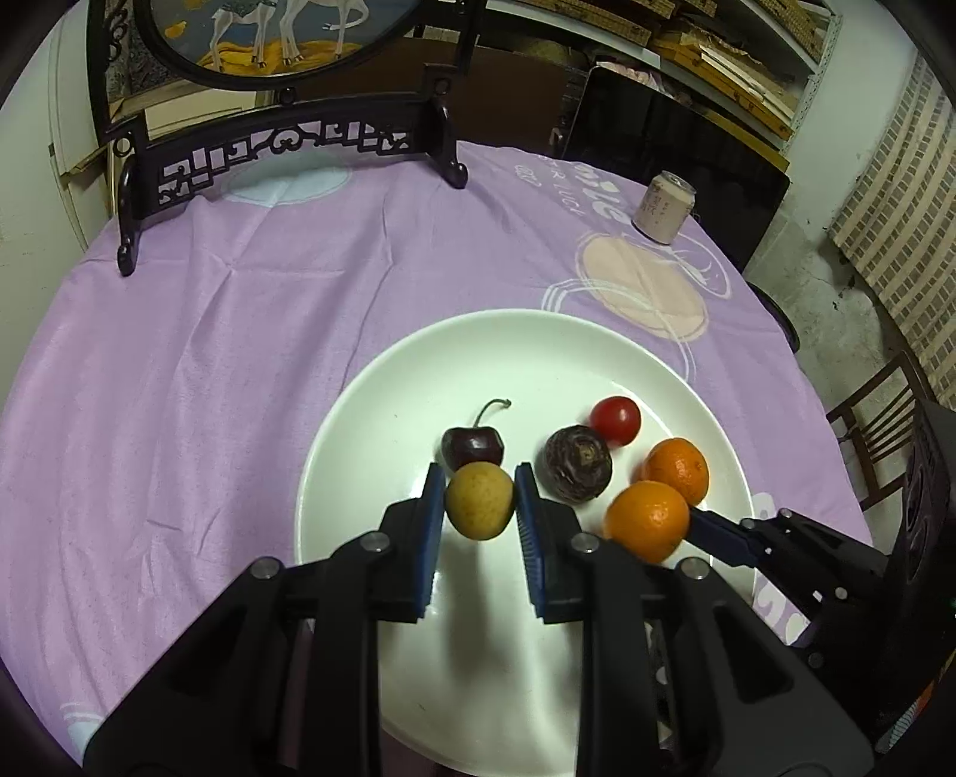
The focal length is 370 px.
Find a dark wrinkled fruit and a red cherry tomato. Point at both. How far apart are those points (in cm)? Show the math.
Dark wrinkled fruit: at (575, 452), depth ≈ 18.1 cm
Red cherry tomato: at (615, 416), depth ≈ 19.5 cm
Offset across the image ≈ 3.2 cm
Depth offset = 19.5 - 18.1 = 1.4 cm
Total distance = sqrt(offset across the image^2 + depth offset^2) = sqrt(3.2^2 + 1.4^2) = 3.5 cm
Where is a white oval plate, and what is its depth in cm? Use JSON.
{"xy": [479, 684], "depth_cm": 12.3}
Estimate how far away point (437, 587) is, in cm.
14.7
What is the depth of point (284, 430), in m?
0.177
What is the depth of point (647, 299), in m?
0.329
